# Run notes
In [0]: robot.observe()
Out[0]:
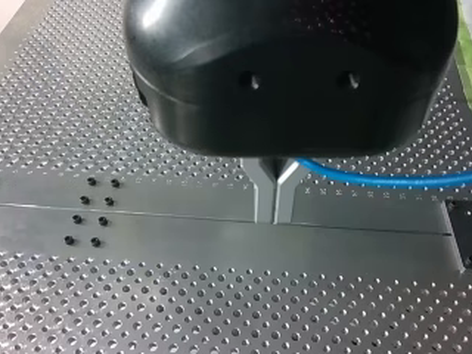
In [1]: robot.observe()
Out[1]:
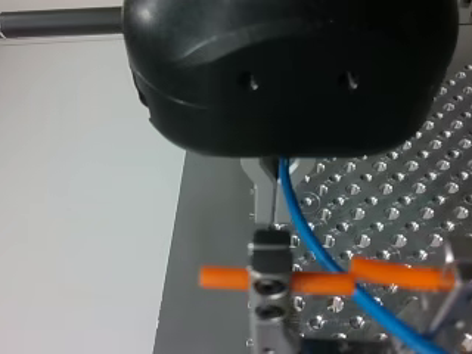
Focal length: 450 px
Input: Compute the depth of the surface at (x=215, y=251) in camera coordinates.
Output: 261 mm from the camera.
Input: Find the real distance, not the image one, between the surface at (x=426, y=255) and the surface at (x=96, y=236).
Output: Somewhere around 199 mm.
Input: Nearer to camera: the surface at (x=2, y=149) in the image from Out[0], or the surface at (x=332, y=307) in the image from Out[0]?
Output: The surface at (x=332, y=307) in the image from Out[0], by the look of it.
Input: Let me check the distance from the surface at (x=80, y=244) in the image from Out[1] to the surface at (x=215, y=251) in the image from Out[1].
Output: 89 mm or so.
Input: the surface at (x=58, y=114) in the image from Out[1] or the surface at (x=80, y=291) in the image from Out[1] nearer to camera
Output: It looks like the surface at (x=80, y=291) in the image from Out[1] is nearer.
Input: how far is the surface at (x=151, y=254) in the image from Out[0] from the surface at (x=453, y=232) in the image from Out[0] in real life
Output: Close to 355 mm.
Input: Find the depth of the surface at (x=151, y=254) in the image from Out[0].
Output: Roughly 506 mm.
